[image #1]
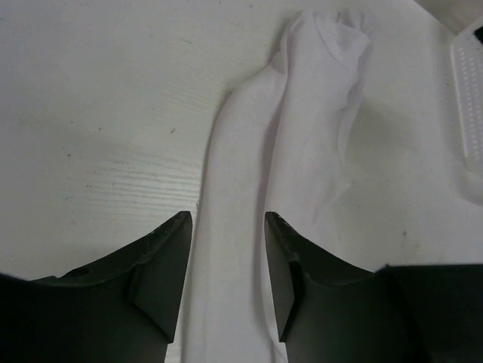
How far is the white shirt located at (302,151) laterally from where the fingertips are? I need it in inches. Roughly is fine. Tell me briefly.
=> Maybe 3 inches to the right.
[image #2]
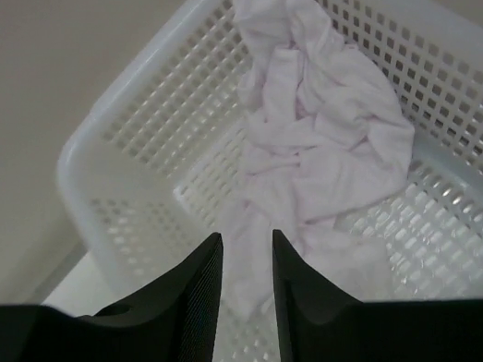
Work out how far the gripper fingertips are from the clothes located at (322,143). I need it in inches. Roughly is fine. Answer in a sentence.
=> The clothes located at (322,143) are 8 inches away.
